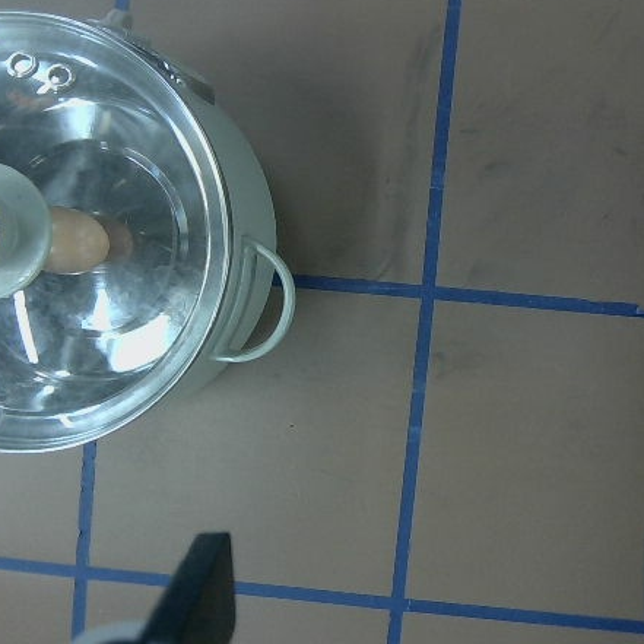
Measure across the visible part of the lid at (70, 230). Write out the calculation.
Physical size ≈ 22.9 cm
Edges: (70, 21), (70, 444)
Size in pixels = 444 - 21 = 423 px
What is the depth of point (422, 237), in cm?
49.2
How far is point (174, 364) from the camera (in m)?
0.373
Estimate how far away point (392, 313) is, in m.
0.496
